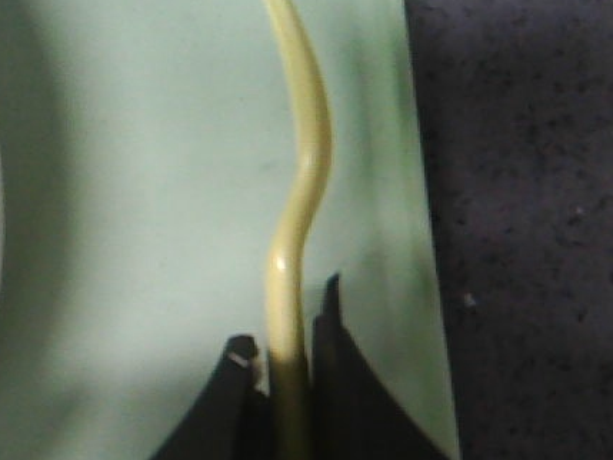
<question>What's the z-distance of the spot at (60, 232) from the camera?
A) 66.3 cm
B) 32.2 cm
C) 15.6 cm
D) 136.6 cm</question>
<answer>C</answer>
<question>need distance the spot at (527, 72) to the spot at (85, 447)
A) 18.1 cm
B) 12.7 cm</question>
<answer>B</answer>
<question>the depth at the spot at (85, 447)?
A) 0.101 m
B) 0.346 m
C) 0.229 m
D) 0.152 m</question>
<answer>D</answer>
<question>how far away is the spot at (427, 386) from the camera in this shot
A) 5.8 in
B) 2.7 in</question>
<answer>A</answer>
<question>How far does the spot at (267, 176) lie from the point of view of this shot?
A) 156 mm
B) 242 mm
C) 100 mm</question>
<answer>A</answer>
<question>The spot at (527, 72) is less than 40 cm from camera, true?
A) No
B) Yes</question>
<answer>B</answer>
